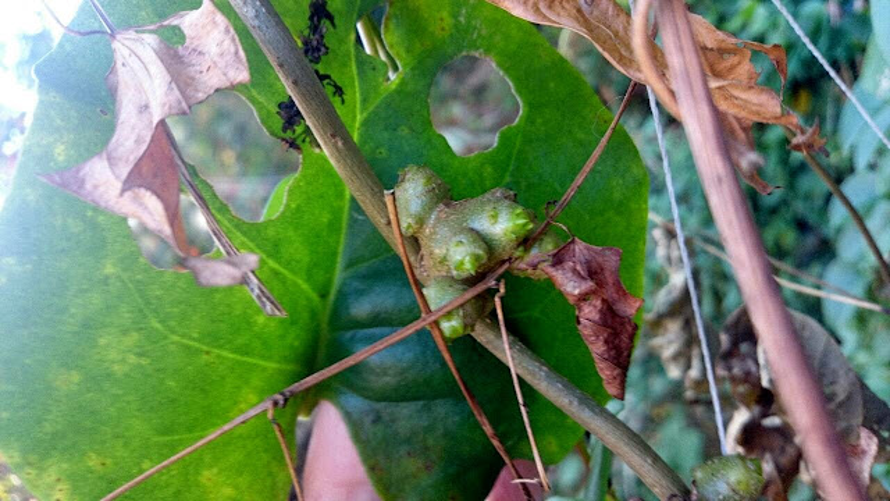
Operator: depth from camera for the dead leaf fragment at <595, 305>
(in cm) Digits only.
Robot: 22.3
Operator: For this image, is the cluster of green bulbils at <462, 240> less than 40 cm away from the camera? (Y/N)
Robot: Y
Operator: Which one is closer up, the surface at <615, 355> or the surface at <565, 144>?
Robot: surface at <615, 355>
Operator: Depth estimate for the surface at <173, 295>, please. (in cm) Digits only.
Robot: 25.6
